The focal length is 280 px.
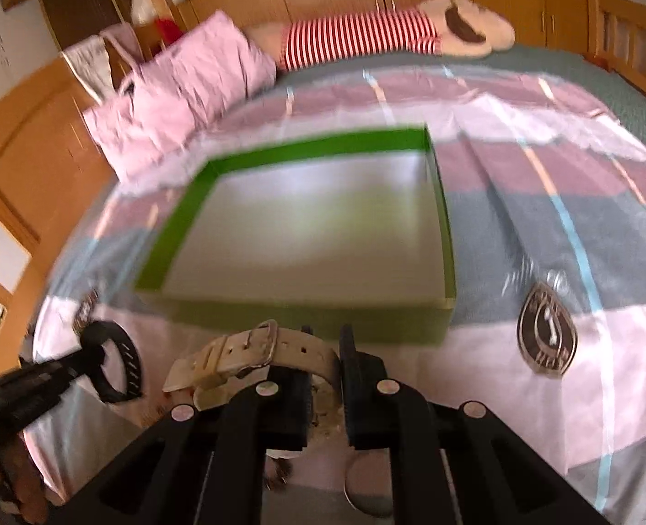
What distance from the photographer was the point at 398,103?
444 millimetres

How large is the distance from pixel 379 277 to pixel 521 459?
0.674 ft

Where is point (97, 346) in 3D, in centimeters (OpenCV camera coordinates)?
(-17.2, 6.3, 15.7)

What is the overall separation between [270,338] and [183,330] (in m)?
0.217

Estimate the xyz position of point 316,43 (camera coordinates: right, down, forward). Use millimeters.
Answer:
(-23, -700, 702)

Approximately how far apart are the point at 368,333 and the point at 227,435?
0.481 ft

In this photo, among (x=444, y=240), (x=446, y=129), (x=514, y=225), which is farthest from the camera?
(x=446, y=129)

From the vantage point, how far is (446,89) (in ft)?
1.438

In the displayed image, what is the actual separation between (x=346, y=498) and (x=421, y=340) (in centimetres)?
13.0

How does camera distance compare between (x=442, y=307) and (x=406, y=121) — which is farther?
(x=406, y=121)

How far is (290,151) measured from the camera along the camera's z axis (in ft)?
1.000

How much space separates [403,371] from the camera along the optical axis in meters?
0.192

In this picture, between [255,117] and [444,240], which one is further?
[255,117]

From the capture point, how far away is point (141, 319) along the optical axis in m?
0.291

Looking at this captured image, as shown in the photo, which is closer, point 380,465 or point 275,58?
point 380,465

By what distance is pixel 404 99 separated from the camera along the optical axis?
0.450 metres

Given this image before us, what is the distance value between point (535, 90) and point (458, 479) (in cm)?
68.9

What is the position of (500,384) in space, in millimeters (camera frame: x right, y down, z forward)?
(130, 90, 163)

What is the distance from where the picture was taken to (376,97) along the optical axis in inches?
18.79

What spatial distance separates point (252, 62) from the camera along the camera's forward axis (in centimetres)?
60.5

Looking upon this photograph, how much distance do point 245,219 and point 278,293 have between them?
0.412 feet

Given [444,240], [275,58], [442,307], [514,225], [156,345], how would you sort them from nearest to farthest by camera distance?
[442,307] < [444,240] < [514,225] < [156,345] < [275,58]

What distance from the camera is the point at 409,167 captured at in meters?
0.294
